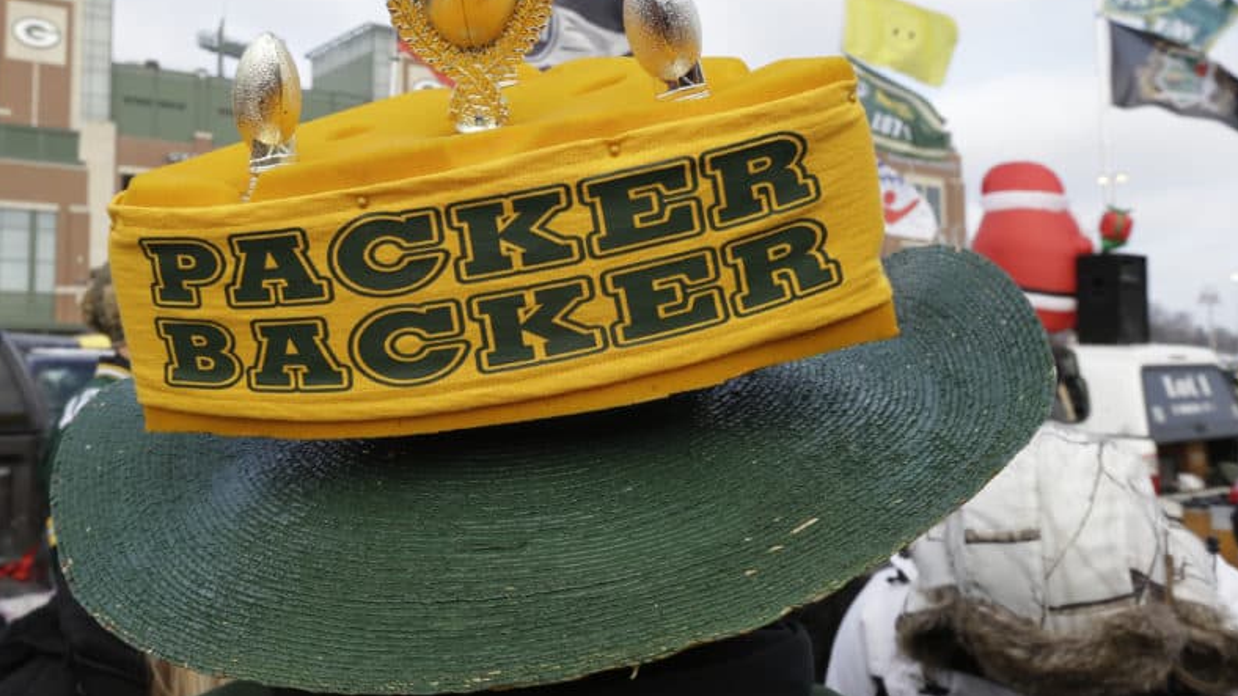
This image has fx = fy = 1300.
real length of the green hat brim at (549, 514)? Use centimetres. About 47.5 cm.
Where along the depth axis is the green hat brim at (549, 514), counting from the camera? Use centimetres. About 61.2 cm.
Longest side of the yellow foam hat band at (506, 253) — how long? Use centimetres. About 36.2 cm.
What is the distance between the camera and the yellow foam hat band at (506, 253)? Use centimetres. About 61.0 cm.
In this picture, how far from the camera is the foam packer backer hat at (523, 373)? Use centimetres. About 61.3 cm.
